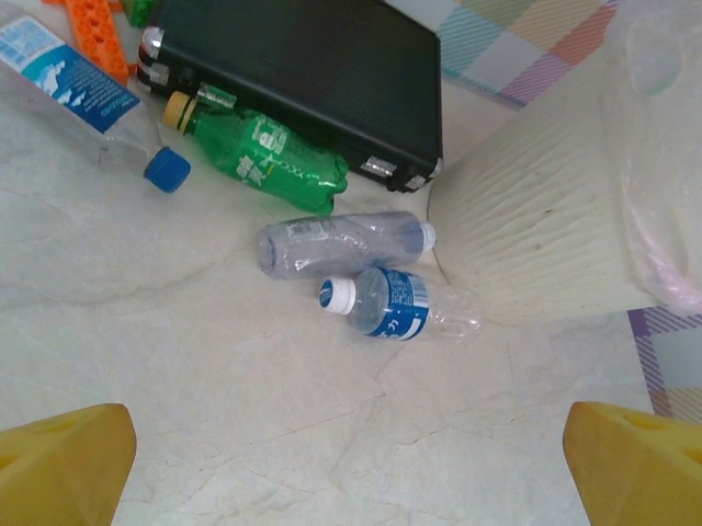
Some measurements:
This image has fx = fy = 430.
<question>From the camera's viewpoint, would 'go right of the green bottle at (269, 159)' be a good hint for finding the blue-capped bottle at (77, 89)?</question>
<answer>no</answer>
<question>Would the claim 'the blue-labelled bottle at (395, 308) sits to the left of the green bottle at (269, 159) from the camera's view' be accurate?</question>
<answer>no</answer>
